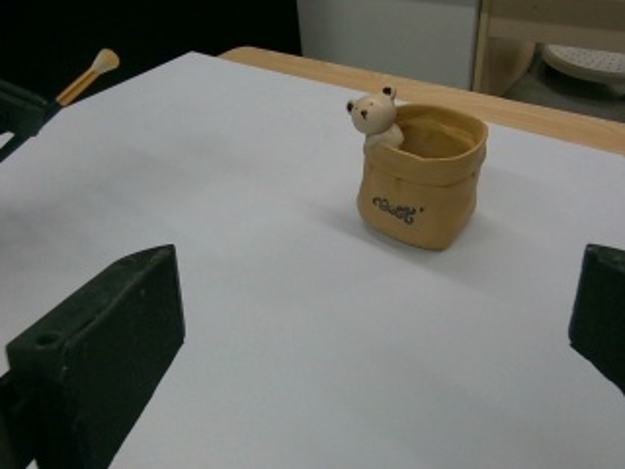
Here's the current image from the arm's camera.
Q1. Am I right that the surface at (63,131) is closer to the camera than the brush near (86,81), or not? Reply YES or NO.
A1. NO

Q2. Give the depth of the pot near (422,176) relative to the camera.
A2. The pot near (422,176) has a depth from the camera of 25 cm.

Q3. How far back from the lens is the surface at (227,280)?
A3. In camera coordinates, the surface at (227,280) has a depth of 30 cm.

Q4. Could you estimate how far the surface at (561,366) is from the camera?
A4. From the viewpoint of this photo, the surface at (561,366) is 22 cm away.

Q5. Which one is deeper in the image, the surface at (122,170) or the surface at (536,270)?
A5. For the surface at (536,270) versus the surface at (122,170), the deeper object is the surface at (122,170).

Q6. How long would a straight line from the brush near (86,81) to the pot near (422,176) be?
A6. Measured point to point, the brush near (86,81) and the pot near (422,176) are 23 cm apart.

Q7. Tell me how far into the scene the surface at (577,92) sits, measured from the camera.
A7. The range from the camera to the surface at (577,92) is 162 cm.

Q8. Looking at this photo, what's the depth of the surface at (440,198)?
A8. From the viewpoint of this photo, the surface at (440,198) is 26 cm away.

